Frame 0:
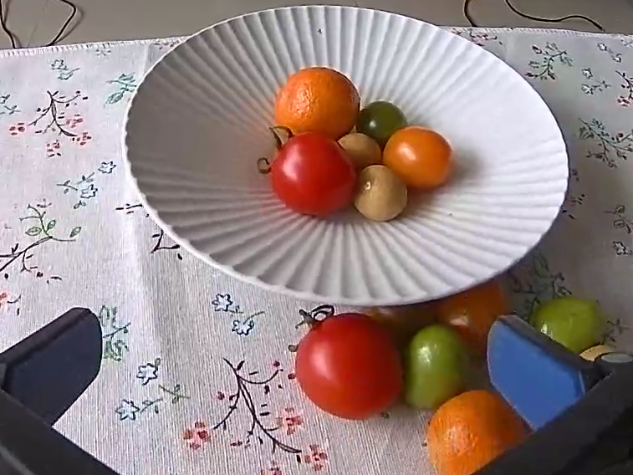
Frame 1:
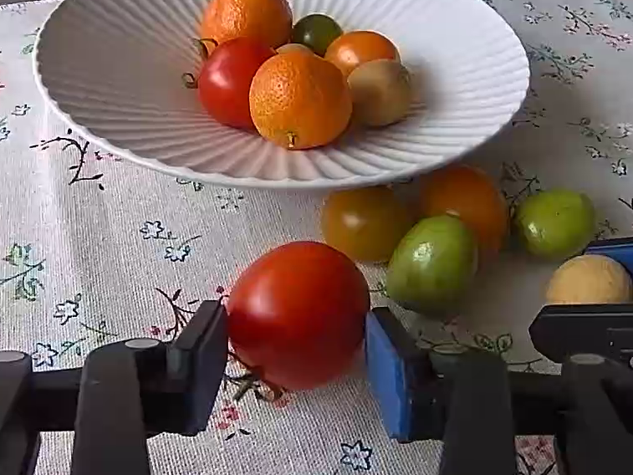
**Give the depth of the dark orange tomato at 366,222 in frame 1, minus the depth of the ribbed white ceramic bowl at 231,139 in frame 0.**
-10.1 cm.

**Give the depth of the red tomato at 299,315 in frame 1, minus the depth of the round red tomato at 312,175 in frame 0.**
-12.5 cm.

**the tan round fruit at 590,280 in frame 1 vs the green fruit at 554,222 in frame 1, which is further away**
The green fruit.

